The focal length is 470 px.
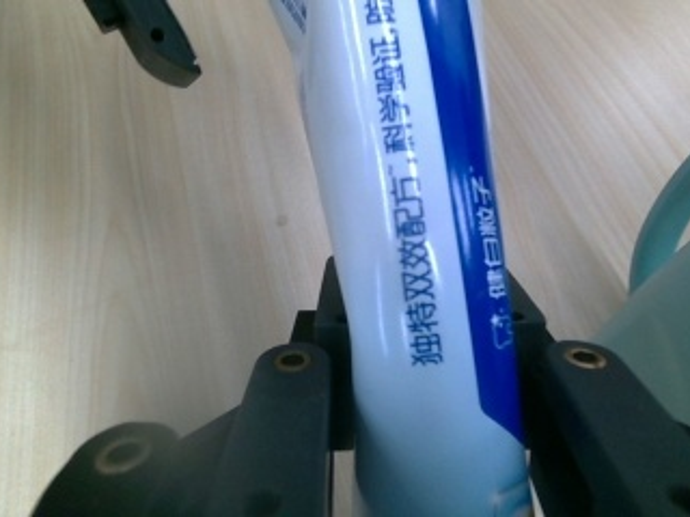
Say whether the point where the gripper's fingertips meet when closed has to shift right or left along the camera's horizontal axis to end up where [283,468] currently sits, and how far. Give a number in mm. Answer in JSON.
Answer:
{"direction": "left", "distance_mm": 21}

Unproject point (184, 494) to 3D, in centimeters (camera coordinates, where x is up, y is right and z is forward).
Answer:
(-2.9, -2.0, 5.8)

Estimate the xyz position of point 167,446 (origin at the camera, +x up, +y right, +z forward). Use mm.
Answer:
(-24, -23, 62)

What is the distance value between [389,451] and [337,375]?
0.015 meters

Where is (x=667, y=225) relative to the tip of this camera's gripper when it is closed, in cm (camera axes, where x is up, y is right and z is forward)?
(1.9, 11.1, 6.4)

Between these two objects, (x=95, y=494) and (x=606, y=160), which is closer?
(x=95, y=494)

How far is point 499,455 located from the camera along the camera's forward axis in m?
0.069

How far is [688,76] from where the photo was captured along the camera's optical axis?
0.919 feet

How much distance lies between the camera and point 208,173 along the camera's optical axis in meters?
0.248

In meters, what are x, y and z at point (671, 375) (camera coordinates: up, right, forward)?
(-0.032, 0.088, 0.122)

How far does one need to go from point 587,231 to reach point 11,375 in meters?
0.266

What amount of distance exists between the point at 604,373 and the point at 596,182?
0.680 feet

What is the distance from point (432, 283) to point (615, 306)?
180 mm

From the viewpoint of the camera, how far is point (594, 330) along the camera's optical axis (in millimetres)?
203

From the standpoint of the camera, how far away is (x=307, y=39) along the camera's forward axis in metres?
0.072

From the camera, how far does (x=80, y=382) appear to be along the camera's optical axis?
0.196 metres

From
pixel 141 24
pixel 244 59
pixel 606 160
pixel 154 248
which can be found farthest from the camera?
pixel 244 59

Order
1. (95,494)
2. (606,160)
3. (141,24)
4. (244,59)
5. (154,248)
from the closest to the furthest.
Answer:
1. (95,494)
2. (141,24)
3. (154,248)
4. (606,160)
5. (244,59)

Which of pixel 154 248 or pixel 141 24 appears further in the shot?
pixel 154 248

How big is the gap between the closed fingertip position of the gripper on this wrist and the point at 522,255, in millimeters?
131

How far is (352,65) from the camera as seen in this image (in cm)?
6.8

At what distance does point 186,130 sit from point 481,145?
23.0 centimetres

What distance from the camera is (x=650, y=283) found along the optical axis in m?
0.144

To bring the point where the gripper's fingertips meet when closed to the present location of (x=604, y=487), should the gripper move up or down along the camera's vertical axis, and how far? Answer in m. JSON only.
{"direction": "down", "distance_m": 0.020}

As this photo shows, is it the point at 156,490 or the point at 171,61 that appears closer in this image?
the point at 156,490

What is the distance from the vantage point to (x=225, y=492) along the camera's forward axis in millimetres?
50
